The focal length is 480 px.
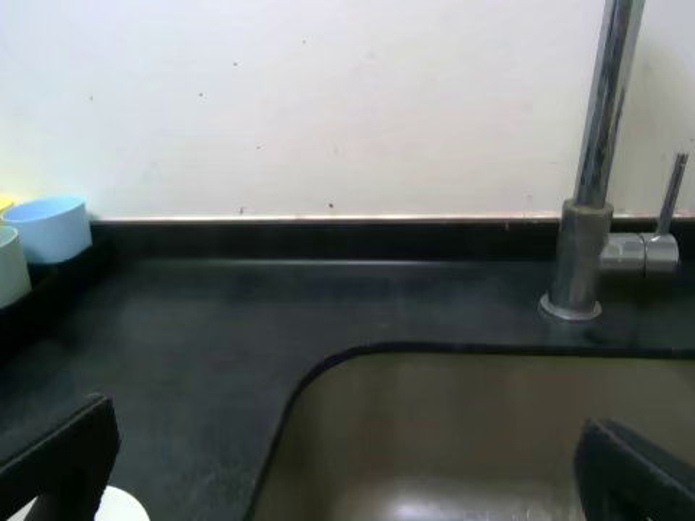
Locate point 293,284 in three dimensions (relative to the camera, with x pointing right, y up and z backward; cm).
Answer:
(-5.4, -2.4, -47.4)

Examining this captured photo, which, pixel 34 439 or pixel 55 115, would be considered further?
pixel 55 115

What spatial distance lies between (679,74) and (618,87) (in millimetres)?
134

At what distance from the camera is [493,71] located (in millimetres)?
427

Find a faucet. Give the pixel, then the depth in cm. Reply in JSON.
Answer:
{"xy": [597, 161], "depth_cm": 34.7}

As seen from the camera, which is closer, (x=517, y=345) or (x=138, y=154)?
(x=517, y=345)

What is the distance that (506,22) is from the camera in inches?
16.10

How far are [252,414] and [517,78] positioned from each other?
36.1 centimetres

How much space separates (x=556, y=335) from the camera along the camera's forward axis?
370 millimetres

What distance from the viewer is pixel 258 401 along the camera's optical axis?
33.0 centimetres

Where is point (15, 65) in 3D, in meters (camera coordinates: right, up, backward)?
(-0.341, 0.200, -0.482)

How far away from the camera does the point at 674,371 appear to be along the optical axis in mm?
346

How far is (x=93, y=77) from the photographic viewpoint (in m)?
0.476

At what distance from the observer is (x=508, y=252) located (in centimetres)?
47.7

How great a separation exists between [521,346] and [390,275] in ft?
0.502

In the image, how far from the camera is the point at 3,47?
0.476 m

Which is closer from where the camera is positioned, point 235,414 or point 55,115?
point 235,414

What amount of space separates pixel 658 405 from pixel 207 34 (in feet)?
1.627
